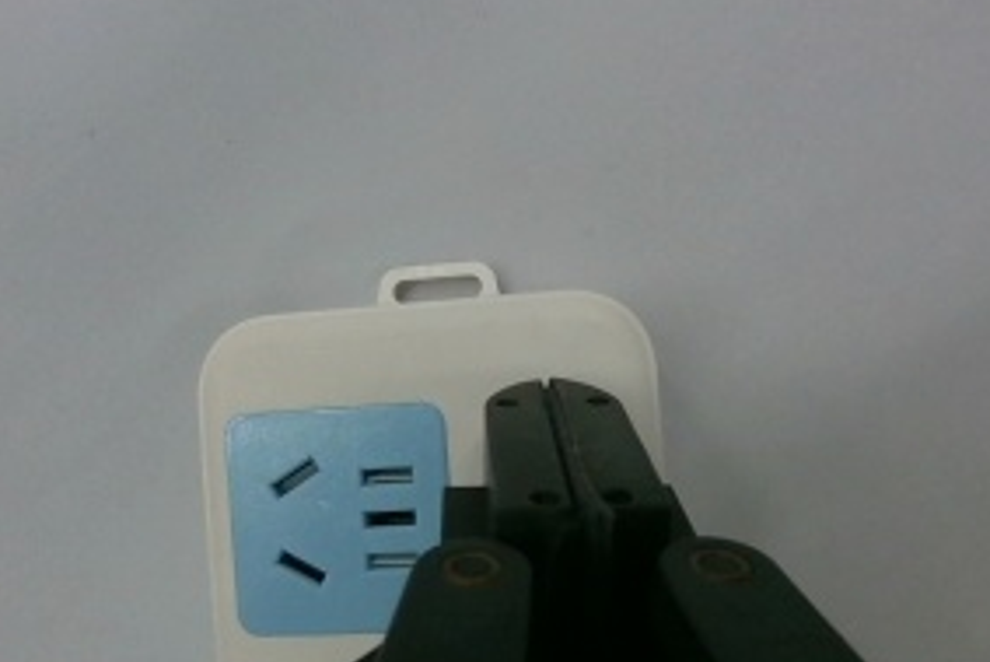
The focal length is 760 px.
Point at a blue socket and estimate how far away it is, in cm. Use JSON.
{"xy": [337, 516], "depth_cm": 11.5}
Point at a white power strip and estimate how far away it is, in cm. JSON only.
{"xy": [428, 471], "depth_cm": 11.3}
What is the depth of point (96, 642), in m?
0.152
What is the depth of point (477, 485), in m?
0.107
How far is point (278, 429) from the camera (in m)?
0.116
